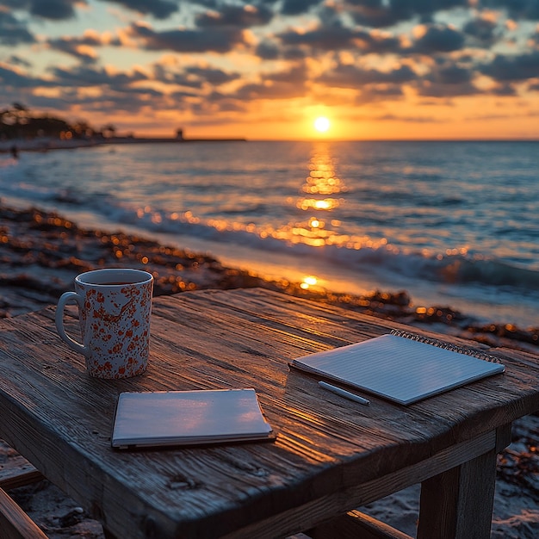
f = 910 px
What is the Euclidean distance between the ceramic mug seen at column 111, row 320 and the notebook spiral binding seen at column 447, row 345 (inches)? about 14.7in
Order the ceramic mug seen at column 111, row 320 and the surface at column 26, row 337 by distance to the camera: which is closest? the ceramic mug seen at column 111, row 320
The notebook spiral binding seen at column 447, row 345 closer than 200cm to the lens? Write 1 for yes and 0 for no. 1
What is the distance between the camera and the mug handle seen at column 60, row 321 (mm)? about 911mm
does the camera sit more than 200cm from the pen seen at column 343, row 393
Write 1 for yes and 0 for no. 0
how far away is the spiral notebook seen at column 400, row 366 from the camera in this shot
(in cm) about 92.8cm
